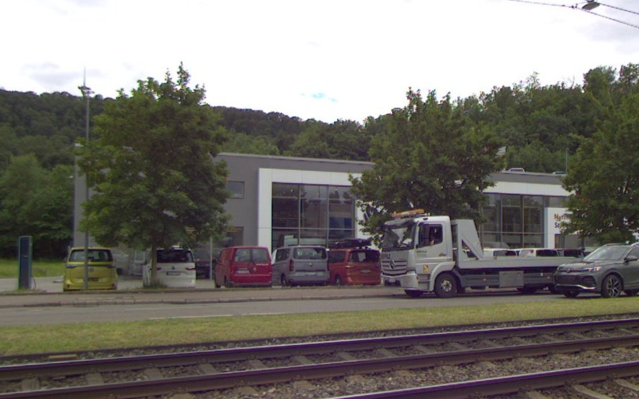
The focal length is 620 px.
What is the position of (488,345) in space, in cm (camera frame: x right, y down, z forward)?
(229, 191, 817)

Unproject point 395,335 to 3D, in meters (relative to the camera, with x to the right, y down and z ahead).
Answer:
(1.16, 1.97, 9.20)

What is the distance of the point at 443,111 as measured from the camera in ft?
83.5

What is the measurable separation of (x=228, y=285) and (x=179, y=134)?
5.12 meters

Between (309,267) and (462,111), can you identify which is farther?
(309,267)

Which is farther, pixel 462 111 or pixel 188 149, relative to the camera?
pixel 462 111

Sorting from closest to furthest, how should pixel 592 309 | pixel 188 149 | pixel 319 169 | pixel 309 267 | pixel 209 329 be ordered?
1. pixel 209 329
2. pixel 592 309
3. pixel 188 149
4. pixel 309 267
5. pixel 319 169

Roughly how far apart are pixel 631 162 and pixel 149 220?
852 inches

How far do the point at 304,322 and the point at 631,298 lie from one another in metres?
8.21

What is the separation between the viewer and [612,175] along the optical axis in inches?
1115

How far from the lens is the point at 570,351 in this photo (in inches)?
310

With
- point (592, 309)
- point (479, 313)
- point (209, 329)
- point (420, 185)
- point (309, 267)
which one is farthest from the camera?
point (309, 267)

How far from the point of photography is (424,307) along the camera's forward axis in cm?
1171

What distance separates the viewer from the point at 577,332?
8803 millimetres

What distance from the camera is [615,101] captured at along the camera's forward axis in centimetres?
3091

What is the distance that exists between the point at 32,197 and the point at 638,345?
78.8m

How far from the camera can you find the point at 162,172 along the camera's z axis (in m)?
20.8

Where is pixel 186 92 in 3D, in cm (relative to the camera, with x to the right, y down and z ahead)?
(-464, -359, 2213)

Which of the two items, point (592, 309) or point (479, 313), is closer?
point (479, 313)

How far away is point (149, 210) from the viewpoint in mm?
22944

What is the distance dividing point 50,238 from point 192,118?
67.7 metres

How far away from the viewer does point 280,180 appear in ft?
136

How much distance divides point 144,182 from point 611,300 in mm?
14929
